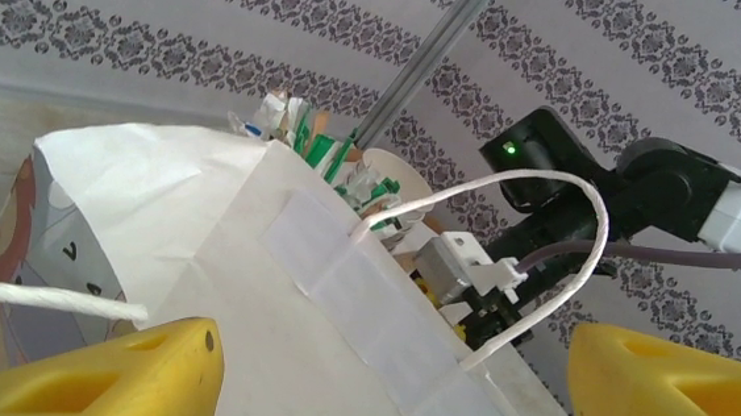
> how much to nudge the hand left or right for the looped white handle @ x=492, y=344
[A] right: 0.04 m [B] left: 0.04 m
[A]
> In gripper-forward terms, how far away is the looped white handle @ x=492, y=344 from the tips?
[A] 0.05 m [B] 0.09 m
[B]
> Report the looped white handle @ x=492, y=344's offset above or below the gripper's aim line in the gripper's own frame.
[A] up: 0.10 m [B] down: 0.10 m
[B]
